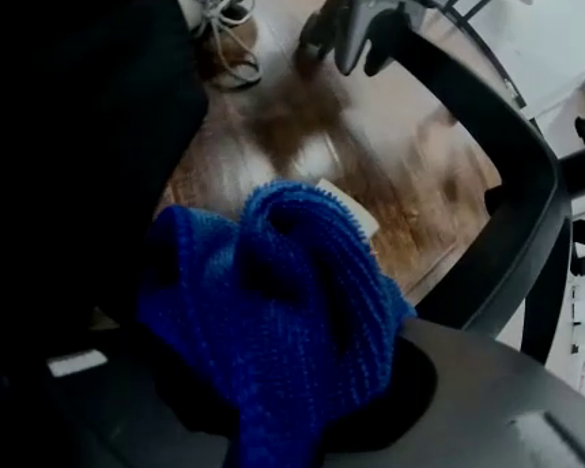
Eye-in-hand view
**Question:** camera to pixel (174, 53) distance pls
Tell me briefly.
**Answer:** About 10.9 cm.

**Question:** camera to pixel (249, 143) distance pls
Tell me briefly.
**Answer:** About 18.2 cm.

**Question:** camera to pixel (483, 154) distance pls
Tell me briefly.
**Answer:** About 37.0 cm.

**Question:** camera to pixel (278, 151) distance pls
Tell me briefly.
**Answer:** About 19.0 cm.

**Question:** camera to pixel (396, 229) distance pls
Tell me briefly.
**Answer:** About 22.6 cm.

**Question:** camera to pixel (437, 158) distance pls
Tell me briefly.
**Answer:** About 28.3 cm.

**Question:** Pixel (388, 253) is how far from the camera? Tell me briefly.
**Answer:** It's 21.6 cm away.

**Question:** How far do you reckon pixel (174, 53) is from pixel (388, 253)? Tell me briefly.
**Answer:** Somewhere around 27.7 cm.

